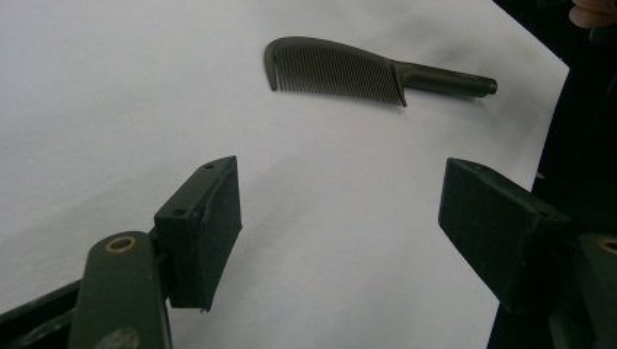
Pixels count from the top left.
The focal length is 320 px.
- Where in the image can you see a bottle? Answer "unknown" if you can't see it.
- unknown
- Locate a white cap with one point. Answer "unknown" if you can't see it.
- unknown
